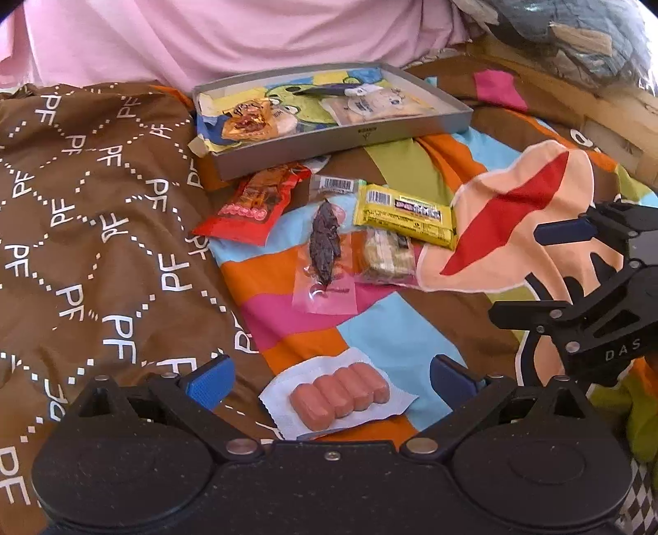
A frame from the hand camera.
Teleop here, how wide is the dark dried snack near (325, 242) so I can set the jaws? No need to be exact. Roughly 27 mm.
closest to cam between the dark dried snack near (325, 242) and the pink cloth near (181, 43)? The nearer one is the dark dried snack.
